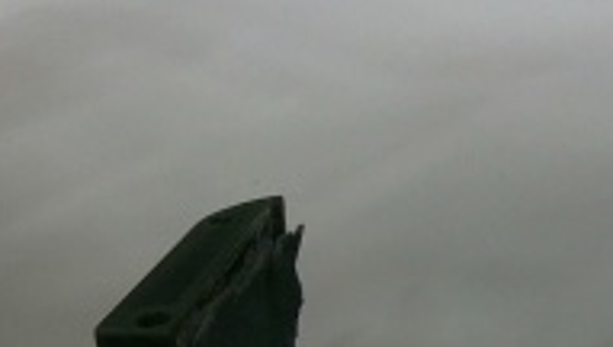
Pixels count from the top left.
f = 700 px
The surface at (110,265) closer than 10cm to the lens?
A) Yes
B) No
B)
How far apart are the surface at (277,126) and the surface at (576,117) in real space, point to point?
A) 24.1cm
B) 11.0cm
B)
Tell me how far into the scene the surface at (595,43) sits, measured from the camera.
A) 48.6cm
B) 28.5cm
B)
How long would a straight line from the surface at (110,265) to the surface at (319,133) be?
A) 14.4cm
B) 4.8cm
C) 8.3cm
C)
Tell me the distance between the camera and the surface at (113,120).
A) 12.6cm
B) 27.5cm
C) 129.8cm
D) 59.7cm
B)
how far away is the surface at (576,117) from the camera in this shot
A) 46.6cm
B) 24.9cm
B)
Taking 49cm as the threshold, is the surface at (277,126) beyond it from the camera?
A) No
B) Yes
A)
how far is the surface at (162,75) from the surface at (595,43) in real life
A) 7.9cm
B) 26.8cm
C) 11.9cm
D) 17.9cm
D)
